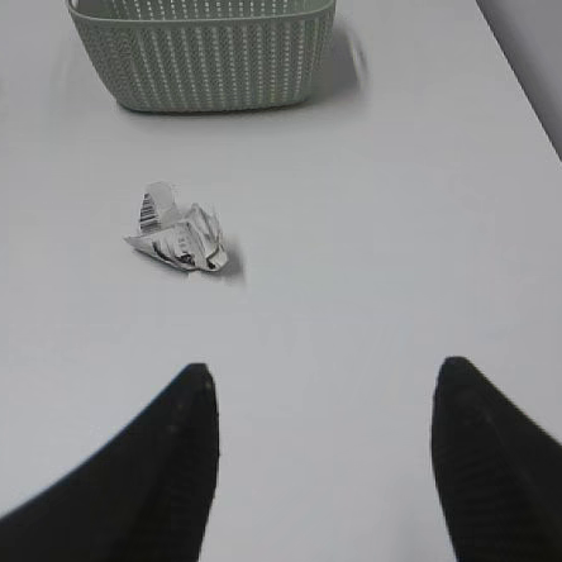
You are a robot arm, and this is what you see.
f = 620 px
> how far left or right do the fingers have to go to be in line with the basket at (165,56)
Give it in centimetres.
left by 11.7
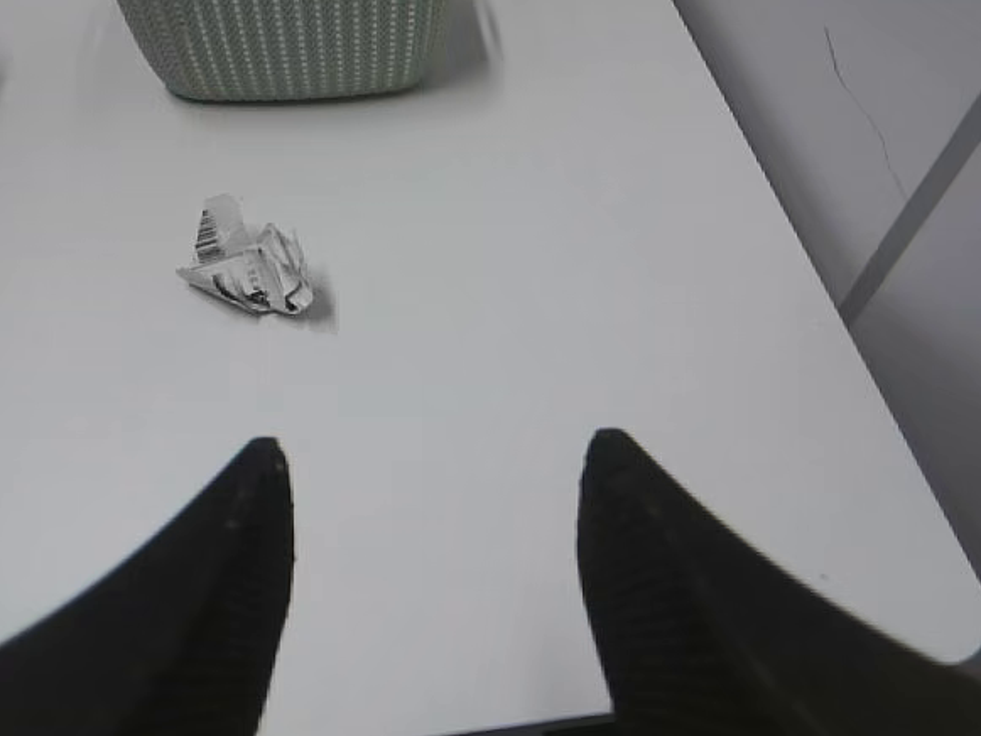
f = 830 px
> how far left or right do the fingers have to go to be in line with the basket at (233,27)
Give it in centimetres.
left by 11.1
